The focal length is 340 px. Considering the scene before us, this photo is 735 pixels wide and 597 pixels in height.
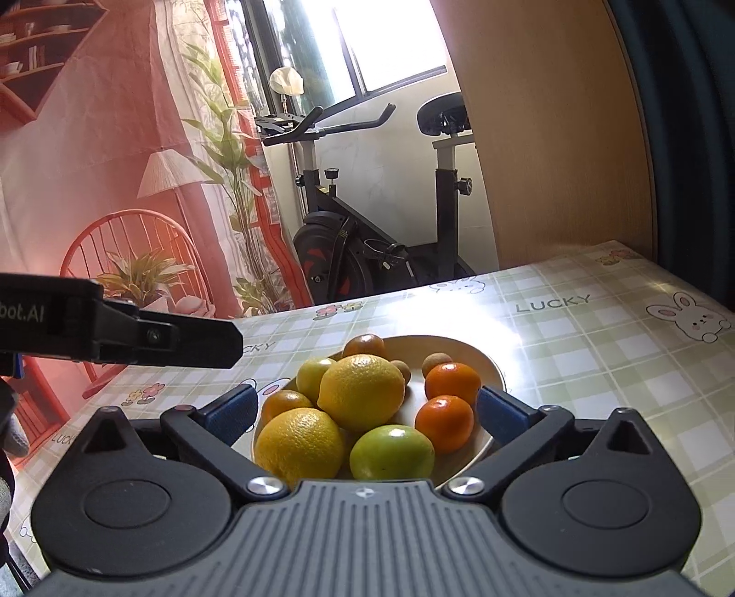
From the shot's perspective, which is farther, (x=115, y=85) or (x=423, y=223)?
(x=423, y=223)

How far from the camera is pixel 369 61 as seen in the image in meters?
1.26

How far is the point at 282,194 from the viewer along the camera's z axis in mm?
1399

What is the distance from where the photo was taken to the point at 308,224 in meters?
1.31

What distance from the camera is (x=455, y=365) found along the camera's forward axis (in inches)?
9.38

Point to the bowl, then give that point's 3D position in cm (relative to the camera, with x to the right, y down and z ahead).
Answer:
[460,349], at (8.0, 3.6, 27.5)

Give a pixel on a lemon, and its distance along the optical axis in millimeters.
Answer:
(361, 391), 224 millimeters

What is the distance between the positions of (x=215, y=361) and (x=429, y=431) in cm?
13.3

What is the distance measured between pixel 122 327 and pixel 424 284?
104.2 cm

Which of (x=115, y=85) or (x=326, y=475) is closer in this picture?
(x=326, y=475)

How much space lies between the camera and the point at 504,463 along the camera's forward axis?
6.3 cm

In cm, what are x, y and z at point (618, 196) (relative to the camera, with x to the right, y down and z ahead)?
(39.9, -17.0, 40.9)

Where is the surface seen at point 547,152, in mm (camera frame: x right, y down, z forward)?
(295, -243, 453)

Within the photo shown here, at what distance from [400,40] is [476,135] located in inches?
40.15

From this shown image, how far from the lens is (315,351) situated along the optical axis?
0.40 meters

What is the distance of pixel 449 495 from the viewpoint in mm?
55

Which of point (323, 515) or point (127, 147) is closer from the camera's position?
point (323, 515)

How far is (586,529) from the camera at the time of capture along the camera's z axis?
38mm

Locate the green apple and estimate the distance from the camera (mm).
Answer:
(391, 453), 172 mm

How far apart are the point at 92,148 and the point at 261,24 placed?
1.47 meters
